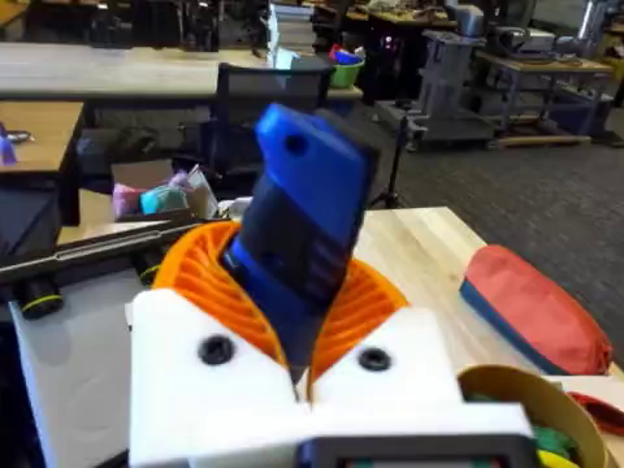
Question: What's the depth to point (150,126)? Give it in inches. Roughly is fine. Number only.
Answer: 109

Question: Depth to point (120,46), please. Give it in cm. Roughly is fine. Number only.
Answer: 260

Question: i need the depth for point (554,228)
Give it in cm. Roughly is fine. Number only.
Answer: 316

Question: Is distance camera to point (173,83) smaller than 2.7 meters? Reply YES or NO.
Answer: YES

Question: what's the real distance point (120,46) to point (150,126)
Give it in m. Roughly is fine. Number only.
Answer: 0.46

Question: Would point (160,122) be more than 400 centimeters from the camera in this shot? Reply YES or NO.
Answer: NO

